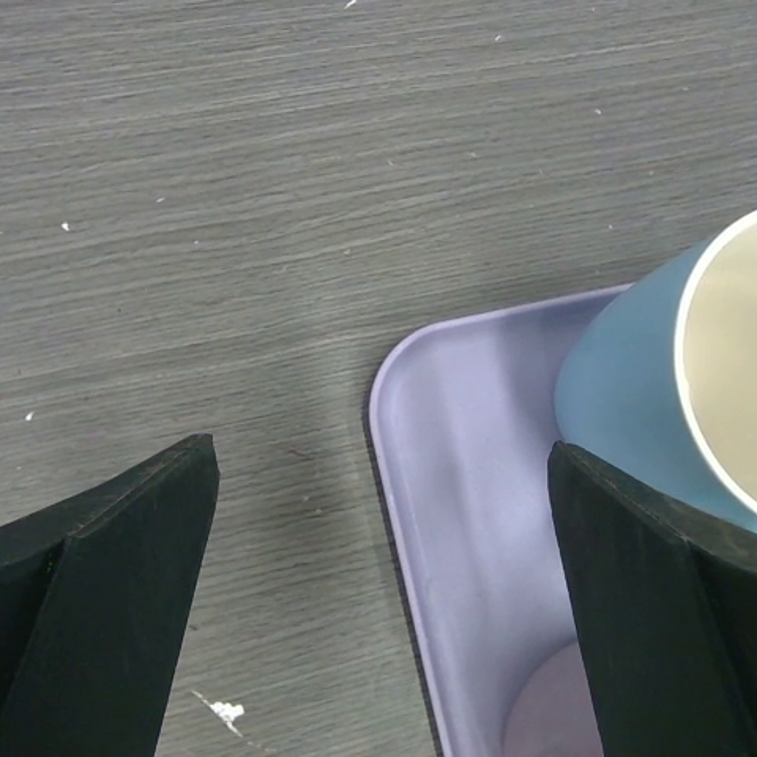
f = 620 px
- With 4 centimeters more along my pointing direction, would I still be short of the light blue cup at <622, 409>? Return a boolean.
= False
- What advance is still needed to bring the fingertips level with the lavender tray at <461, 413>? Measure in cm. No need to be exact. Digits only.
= 6
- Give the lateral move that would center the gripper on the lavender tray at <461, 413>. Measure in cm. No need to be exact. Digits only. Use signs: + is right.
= 3
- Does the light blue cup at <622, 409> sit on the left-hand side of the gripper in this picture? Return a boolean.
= False
